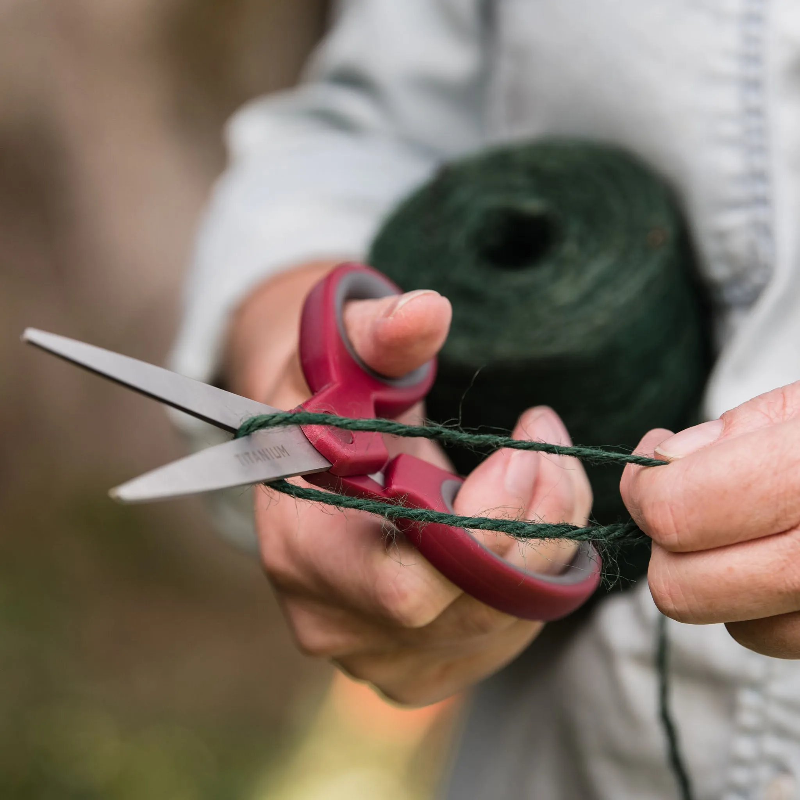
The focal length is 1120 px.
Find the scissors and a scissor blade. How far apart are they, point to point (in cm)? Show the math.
Scissors: pixel (334, 447), depth ≈ 26.5 cm
Scissor blade: pixel (154, 381), depth ≈ 26.1 cm
Difference in the image plane ≈ 4.5 cm
Depth difference = 26.5 - 26.1 = 0.4 cm
Total distance = √(difference in the image plane² + depth difference²) = √(4.5² + 0.4²) = 4.5 cm
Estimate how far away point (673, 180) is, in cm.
37.8
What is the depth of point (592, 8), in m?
0.371
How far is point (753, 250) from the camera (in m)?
0.353
